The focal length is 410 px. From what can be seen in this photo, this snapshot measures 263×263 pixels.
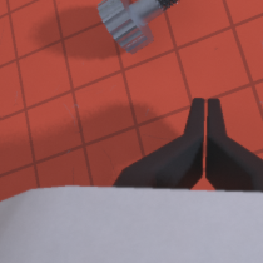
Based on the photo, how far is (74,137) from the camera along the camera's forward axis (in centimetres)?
18.3

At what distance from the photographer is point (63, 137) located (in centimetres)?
18.5

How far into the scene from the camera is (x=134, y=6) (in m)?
0.157

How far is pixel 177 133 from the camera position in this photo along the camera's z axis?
0.530ft

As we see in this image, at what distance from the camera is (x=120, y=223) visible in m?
0.069
